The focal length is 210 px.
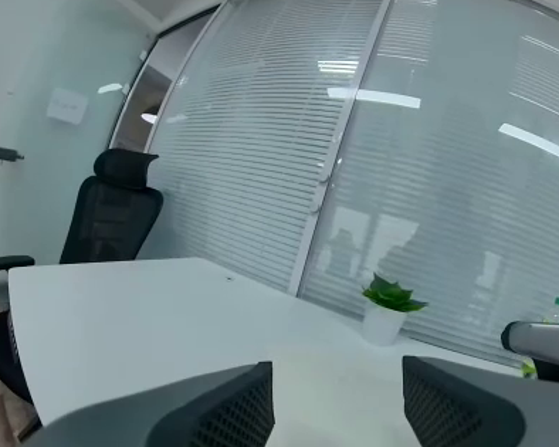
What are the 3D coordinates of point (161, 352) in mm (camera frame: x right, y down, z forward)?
(-196, 191, 294)

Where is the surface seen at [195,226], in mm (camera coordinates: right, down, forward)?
(-358, 7, 920)

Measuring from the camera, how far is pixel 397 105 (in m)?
0.573

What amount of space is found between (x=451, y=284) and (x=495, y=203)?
0.269 metres

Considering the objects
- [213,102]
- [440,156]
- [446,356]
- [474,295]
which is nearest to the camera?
[446,356]

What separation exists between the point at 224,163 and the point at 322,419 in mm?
872

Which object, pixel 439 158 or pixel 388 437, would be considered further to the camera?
pixel 439 158

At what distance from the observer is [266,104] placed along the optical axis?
2.700 ft

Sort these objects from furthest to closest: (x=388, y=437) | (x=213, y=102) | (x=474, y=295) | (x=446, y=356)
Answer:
(x=213, y=102) > (x=474, y=295) > (x=446, y=356) > (x=388, y=437)

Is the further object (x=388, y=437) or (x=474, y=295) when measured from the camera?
(x=474, y=295)

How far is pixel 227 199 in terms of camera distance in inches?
33.27

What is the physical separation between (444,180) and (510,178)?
0.675 ft

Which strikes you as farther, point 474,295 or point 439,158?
point 439,158

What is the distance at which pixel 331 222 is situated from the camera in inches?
25.06

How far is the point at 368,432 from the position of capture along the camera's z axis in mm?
187

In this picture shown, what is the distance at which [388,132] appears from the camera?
0.581 meters

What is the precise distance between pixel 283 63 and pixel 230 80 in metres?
0.269

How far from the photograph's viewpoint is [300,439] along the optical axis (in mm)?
182

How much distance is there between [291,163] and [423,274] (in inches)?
21.57

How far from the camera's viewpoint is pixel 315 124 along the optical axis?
0.705 metres

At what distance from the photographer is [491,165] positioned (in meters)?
0.413

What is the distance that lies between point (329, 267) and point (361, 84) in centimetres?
62.7

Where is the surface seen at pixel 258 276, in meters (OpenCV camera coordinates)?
(-0.075, 0.179, 0.735)
